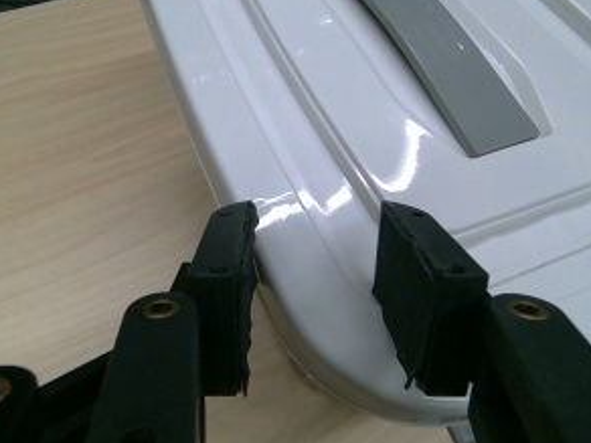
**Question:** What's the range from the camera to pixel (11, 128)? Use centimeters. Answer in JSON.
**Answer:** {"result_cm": 28.3}

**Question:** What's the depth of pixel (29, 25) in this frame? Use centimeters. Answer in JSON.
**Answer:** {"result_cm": 33.6}

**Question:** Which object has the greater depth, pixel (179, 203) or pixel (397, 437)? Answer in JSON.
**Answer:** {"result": "pixel (179, 203)"}

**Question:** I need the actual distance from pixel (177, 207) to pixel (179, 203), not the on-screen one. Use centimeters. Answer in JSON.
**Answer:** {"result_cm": 0.3}

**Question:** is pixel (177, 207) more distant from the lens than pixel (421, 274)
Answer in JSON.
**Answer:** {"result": true}

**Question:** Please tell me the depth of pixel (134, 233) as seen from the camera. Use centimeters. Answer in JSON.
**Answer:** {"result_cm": 25.3}

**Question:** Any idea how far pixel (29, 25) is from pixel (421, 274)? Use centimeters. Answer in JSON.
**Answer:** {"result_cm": 38.4}

